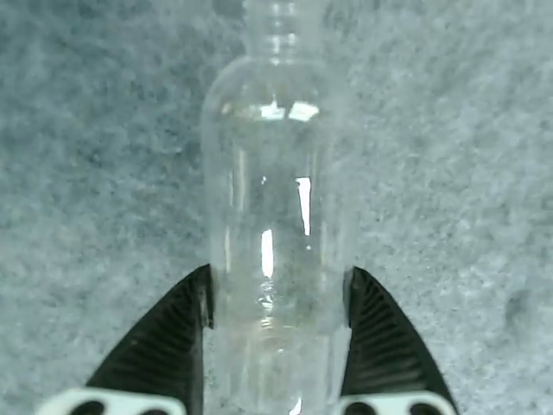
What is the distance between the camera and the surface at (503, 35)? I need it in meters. Estimated at 0.112 m.
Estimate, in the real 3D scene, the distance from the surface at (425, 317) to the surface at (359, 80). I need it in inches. Estimated: 3.5 in.
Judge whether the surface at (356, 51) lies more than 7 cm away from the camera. Yes.
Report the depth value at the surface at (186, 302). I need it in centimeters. I'd say 10.4 cm.
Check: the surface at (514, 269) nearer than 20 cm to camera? Yes.
